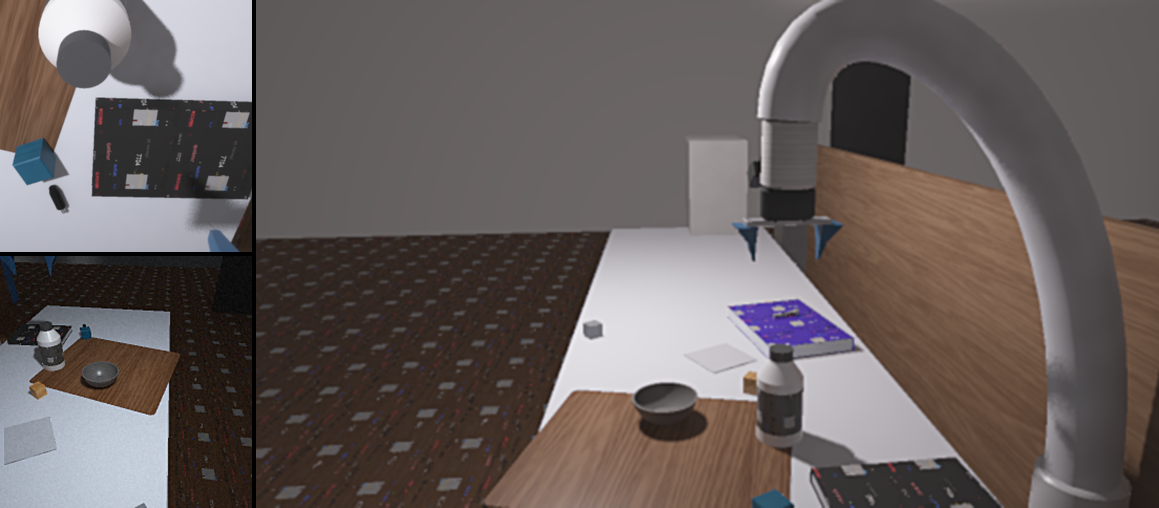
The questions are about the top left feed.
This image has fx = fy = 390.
> For the next grasp on the plug, shift left or shift right?
Left.
> The book on the left side of the tool?
No.
> Left or right: which way must the jaws travel to line up with the block?
Left.
> Along the gripper's pointing direction, how far is the fingertip plane from the plug, in m?
0.218 m.
